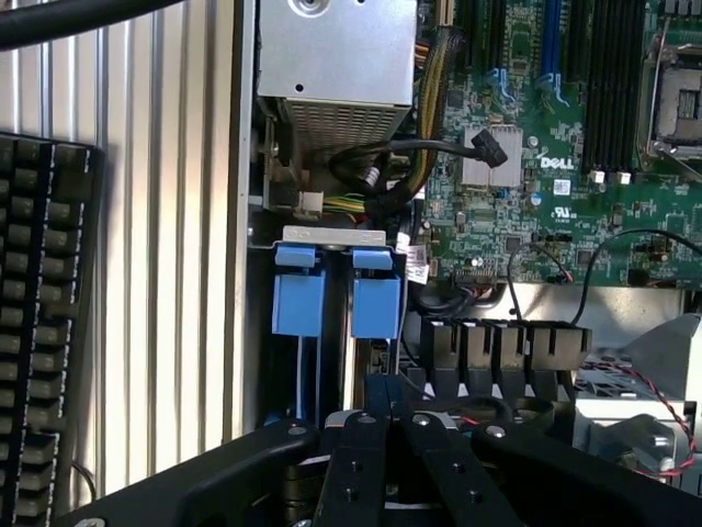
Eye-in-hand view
The camera sees the black keyboard at <43, 329> at a depth of 29.5 cm.
The range from the camera to point <246, 125> is 16.4 cm.
Point <369, 36> appears at a camera distance of 16.9 cm.
Of the disk at <376, 305> and point <151, 492>, the one with the larger depth is the disk at <376, 305>.
Relative to the camera, point <506, 98> sits at a depth of 31.6 cm.
In this photo, of point <655, 352> and point <195, 383>, the one closer to the camera is point <655, 352>.
